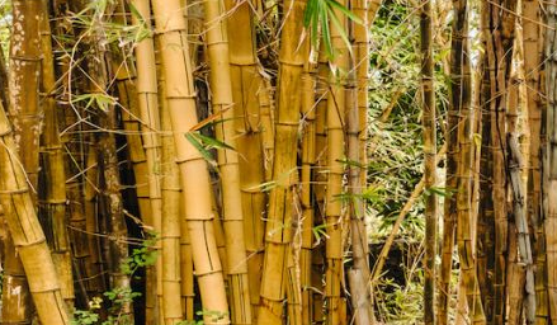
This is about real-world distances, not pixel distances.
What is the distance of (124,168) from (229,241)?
1102 millimetres

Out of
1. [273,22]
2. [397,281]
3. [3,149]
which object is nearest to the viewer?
[3,149]

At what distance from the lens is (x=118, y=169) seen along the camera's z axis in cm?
286

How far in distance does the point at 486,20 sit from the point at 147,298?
1.39 metres

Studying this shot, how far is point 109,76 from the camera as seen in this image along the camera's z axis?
274 centimetres

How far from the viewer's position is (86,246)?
2.72 metres

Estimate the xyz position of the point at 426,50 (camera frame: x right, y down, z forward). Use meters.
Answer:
(0.52, -0.39, 3.22)

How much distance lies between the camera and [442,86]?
4.36 meters

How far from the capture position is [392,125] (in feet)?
15.7

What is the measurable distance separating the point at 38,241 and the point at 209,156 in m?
0.41

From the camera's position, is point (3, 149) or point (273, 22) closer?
point (3, 149)

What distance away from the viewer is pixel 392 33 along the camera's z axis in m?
3.86

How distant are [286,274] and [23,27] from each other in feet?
2.63

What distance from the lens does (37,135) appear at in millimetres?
2073

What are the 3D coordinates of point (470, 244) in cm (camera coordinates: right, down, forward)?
(67, 29, 319)

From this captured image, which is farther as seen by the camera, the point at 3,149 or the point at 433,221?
the point at 433,221

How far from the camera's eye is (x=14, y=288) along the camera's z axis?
2068mm

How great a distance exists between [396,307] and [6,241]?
3060 millimetres

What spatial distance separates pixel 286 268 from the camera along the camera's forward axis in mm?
2187

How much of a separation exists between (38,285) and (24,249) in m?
0.08

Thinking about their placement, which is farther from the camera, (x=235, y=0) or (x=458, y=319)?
(x=458, y=319)

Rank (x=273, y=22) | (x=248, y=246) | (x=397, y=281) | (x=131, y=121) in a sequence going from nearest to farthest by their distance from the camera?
(x=248, y=246)
(x=131, y=121)
(x=273, y=22)
(x=397, y=281)

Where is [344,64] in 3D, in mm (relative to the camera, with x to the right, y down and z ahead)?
(195, -289, 2737)
